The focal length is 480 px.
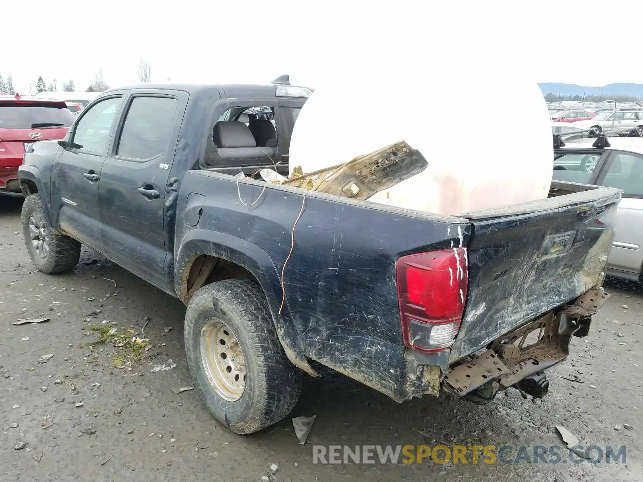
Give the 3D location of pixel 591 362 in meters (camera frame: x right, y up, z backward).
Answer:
(2.10, -0.94, -3.72)

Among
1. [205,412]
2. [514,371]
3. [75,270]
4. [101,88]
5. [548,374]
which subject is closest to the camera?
[514,371]

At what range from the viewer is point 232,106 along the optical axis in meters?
3.20

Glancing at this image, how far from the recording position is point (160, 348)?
3.67 m

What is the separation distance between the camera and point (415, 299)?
1.85m

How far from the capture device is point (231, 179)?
263cm

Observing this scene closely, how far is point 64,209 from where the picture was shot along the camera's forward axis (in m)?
4.30

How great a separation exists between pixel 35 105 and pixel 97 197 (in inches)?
210

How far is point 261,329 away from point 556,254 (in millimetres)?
1513

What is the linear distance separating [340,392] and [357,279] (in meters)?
1.47

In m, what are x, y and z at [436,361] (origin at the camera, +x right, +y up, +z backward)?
(0.46, -0.48, -1.90)

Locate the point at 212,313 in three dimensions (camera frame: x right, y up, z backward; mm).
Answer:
(-616, -409, -2705)

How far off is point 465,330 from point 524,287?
50 cm

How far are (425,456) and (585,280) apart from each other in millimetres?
1346

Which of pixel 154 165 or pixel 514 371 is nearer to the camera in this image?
pixel 514 371

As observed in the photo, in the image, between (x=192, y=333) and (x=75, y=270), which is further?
(x=75, y=270)

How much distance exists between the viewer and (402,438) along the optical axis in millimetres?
2779

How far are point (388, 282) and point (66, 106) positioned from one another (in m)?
8.43

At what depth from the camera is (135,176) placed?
328 centimetres

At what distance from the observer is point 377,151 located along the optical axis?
2240 mm

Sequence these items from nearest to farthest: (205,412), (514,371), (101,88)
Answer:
(514,371) < (205,412) < (101,88)

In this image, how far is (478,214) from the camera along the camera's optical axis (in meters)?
1.88

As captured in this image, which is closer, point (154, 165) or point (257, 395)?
point (257, 395)
